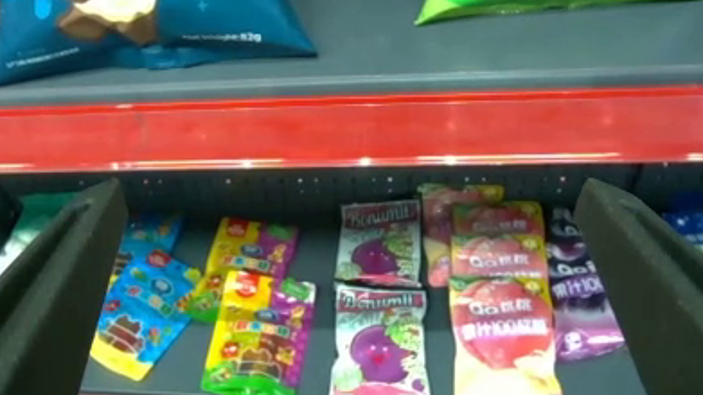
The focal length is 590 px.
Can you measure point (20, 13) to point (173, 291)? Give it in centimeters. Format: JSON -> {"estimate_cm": 44.6}
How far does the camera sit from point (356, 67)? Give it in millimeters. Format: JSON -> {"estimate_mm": 349}
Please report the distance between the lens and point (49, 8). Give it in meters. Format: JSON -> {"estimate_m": 0.335}
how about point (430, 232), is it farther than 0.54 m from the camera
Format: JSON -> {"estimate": true}
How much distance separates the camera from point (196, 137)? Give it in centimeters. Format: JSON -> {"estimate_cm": 34.6}
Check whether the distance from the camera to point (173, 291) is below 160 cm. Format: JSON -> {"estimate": true}
